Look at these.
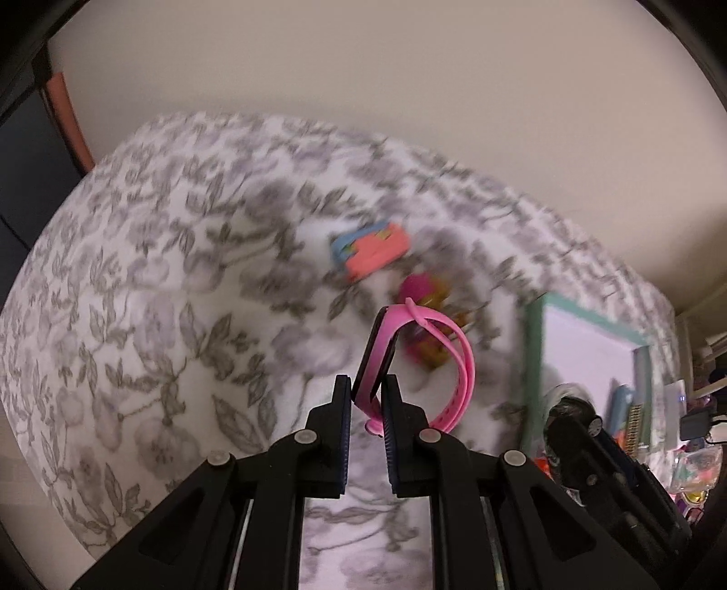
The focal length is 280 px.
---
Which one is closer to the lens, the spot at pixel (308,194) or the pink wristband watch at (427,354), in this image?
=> The pink wristband watch at (427,354).
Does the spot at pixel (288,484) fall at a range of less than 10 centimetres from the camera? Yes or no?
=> Yes.
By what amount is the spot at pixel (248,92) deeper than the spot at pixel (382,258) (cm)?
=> Roughly 11.2 centimetres.
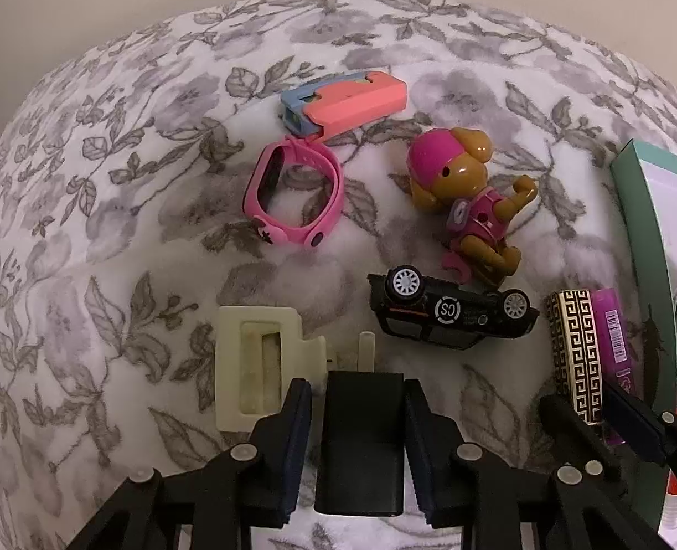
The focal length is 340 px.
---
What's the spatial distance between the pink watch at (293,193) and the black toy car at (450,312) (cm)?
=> Roughly 10.7 centimetres.
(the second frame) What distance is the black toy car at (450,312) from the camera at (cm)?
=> Roughly 12.3 centimetres.
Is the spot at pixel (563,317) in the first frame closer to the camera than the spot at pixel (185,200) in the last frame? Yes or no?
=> No.
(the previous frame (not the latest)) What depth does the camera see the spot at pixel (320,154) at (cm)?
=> Roughly 33.6 centimetres.
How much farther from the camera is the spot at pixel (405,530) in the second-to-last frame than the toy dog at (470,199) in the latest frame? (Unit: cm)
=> 2.6 centimetres.
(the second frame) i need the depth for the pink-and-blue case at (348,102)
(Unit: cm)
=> Roughly 16.7 centimetres.
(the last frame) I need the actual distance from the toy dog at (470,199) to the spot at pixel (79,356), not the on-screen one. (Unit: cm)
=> Roughly 24.2 centimetres.
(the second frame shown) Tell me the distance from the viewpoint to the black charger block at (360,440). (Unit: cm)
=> Roughly 10.9 centimetres.
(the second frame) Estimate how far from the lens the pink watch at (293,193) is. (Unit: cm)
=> Roughly 18.3 centimetres.
